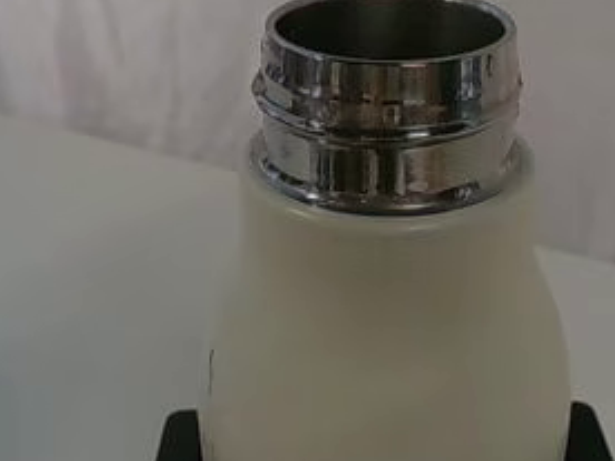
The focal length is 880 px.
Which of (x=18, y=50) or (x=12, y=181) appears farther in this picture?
(x=18, y=50)

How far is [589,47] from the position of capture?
1.536 ft

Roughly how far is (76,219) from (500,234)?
41.4 cm

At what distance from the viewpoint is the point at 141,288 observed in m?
0.457

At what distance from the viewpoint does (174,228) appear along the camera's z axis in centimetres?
50.3

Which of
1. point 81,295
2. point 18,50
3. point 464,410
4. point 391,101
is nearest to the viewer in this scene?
point 391,101

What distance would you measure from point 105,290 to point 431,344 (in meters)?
0.340

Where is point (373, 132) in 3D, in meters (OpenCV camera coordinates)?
(0.009, -0.014, 0.124)

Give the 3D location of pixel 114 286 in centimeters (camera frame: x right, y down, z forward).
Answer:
(-9.8, 2.8, 45.9)

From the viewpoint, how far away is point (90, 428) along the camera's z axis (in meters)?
0.377

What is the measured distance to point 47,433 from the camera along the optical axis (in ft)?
1.232

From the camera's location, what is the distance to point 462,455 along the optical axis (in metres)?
0.145

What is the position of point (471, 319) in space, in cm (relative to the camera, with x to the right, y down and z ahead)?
(2.6, 1.4, 13.9)

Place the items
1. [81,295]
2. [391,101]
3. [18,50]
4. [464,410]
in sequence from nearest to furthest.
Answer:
1. [391,101]
2. [464,410]
3. [81,295]
4. [18,50]

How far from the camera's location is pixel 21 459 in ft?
1.191

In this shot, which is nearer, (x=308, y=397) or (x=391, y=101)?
(x=391, y=101)

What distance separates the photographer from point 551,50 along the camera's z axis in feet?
1.574

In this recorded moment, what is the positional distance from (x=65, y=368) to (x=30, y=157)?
21.9 centimetres

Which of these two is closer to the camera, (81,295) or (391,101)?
(391,101)

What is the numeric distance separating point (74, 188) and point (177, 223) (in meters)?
0.082

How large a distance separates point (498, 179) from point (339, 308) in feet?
0.103

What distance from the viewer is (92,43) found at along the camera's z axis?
64.8 cm

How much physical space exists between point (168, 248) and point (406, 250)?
369 mm
